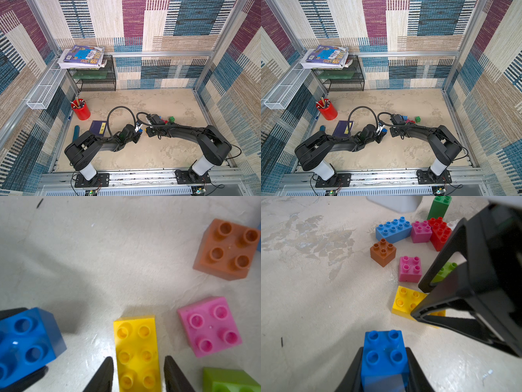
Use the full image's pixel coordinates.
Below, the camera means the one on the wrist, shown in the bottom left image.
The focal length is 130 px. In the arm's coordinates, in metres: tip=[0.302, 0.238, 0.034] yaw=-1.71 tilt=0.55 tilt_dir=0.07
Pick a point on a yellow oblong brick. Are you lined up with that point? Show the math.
Yellow oblong brick: pixel (137, 337)
Going straight down, the gripper lands at: (139, 365)
Offset right in the image: about -0.001 m
Offset up in the image: about 0.019 m
Image right, in the arm's axes = (cos(yaw), sin(yaw)) = (cos(-1.71), sin(-1.71)) = (-0.139, -0.990)
Image up, in the arm's axes = (-sin(yaw), cos(yaw)) = (0.990, -0.139)
Move = offset right * image right + offset up * image up = -0.001 * (-0.139, -0.990) + 0.019 * (0.990, -0.139) = (0.019, -0.002) m
Goal = tip + move = (0.302, 0.238) + (0.019, -0.002) = (0.321, 0.236) m
Distance to move = sqrt(0.019^2 + (-0.002)^2) = 0.019 m
Lined up (within 0.02 m)? 0.019 < 0.02, so yes
